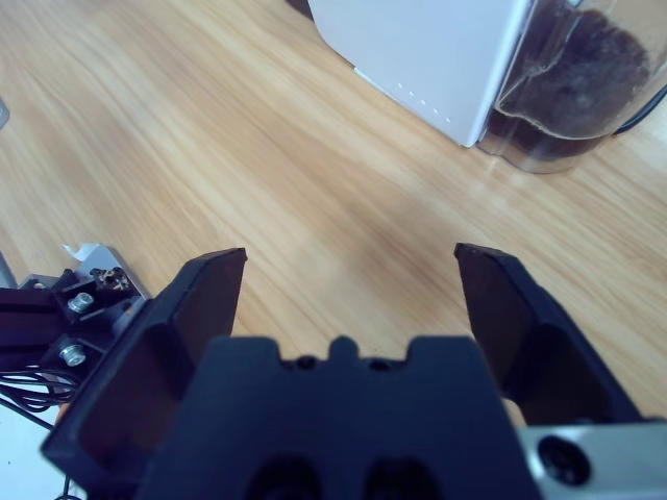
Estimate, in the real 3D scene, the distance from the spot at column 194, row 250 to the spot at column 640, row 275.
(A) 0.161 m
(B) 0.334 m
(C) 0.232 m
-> B
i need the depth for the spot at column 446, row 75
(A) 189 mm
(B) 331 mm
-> A
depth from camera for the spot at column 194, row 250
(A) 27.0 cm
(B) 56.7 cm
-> A
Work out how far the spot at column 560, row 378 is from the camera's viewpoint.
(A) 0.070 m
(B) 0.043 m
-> A
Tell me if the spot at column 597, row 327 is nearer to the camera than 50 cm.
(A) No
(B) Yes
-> B
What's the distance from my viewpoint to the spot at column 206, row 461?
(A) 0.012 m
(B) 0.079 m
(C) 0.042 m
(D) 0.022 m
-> C
